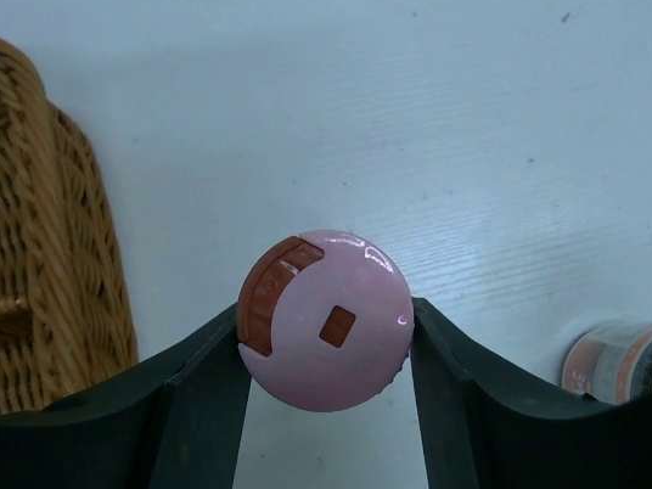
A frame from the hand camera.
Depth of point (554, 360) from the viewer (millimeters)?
Estimated at 230 mm.

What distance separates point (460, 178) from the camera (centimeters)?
Somewhere near 25.3 cm.

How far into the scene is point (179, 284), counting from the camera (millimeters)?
Estimated at 251 mm.

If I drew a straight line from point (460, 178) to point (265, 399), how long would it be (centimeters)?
About 15.2 cm, straight-line.

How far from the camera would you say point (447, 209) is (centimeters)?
It's roughly 25.0 cm from the lens.

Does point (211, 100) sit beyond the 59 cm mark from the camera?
no

